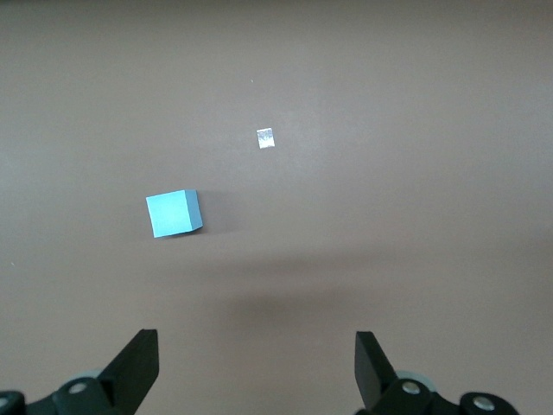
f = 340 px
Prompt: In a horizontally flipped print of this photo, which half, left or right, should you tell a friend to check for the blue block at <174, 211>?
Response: Right

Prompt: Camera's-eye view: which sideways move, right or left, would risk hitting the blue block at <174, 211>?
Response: Left

